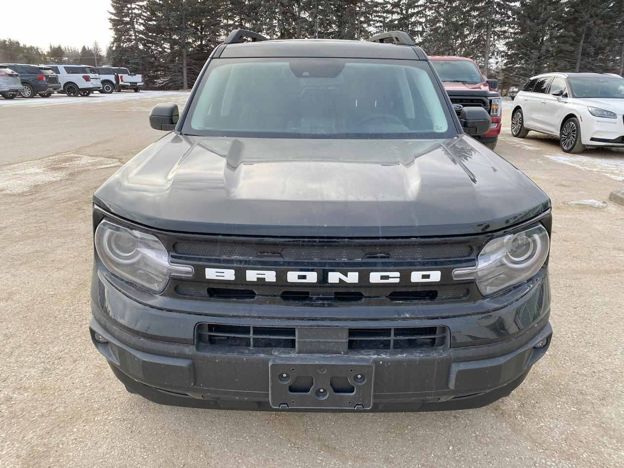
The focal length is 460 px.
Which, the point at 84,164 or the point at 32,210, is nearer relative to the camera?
the point at 32,210

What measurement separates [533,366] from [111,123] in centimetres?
1447

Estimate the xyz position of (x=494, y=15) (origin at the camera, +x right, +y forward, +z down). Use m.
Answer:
(16.75, 42.25, -20.06)

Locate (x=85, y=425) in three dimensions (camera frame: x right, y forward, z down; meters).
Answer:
(-1.05, 2.13, 0.89)

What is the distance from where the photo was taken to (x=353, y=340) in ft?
5.23

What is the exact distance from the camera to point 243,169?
6.25 feet

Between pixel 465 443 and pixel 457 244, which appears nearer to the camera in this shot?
pixel 457 244

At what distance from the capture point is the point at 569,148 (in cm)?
997

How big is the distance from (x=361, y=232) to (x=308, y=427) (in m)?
1.10

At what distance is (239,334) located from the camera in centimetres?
159

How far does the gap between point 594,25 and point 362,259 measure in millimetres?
49062

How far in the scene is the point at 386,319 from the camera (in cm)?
156

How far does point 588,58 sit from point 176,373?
50.3m

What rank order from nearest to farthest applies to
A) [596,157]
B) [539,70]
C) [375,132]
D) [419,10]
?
[375,132] → [596,157] → [539,70] → [419,10]

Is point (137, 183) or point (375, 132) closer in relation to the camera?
point (137, 183)

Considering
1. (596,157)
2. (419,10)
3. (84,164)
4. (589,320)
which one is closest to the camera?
(589,320)

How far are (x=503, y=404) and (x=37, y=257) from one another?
12.8 ft

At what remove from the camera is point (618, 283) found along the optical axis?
3732mm

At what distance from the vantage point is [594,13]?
131 ft

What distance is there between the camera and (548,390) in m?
2.41

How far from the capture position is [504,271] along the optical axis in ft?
5.49

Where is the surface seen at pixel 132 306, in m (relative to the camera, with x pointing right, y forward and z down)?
(-0.64, 1.63, 0.26)

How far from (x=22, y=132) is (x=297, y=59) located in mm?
11583
